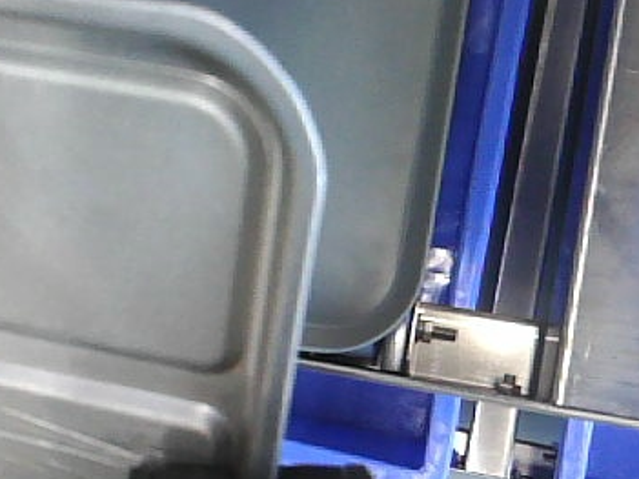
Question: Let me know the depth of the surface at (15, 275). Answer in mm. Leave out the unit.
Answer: 128

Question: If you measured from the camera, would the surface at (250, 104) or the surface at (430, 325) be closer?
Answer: surface at (250, 104)

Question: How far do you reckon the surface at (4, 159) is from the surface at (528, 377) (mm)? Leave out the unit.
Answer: 210

